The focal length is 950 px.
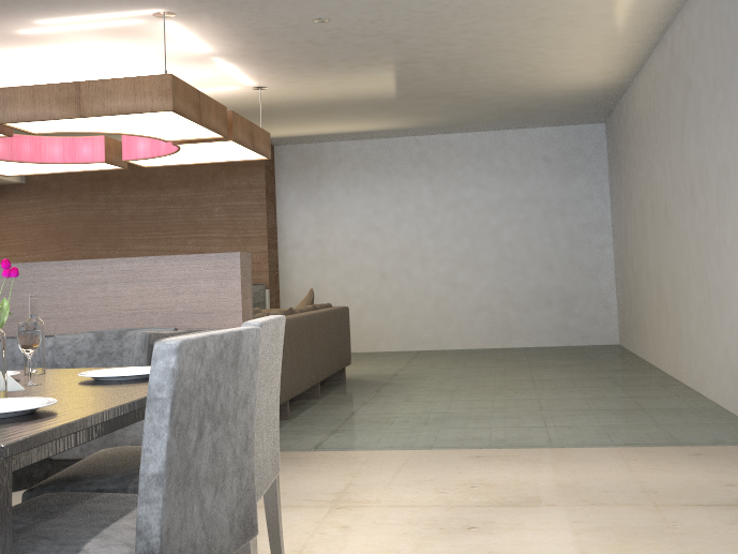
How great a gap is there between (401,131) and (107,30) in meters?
5.15

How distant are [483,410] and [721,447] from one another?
1740 mm

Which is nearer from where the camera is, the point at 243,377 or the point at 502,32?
the point at 243,377

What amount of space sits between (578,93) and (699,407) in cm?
403

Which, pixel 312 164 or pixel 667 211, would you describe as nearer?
pixel 667 211

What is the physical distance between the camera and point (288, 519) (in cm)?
343

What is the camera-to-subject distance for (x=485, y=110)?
9.58m

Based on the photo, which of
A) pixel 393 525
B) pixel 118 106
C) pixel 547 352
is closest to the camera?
pixel 393 525

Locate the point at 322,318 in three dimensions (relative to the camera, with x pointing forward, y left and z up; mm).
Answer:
(6930, 337, -301)

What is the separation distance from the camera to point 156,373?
4.51ft

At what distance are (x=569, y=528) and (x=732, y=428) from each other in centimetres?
217

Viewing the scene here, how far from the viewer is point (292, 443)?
5.03 metres

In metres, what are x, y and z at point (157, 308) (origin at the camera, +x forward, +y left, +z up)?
(4.88, 1.09, -0.16)

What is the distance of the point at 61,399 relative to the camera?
5.90ft

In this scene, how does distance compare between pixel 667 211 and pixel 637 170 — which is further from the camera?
pixel 637 170

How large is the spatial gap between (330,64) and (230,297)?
2963mm

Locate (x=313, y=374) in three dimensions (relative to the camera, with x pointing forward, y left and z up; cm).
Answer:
(649, 38, -66)

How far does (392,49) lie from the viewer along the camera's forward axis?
6.81 m

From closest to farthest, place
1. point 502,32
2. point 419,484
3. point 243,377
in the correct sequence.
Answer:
point 243,377 → point 419,484 → point 502,32

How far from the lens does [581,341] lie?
10819 millimetres

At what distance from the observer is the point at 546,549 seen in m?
2.95

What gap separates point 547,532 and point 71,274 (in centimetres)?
292

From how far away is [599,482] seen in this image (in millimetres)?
3825
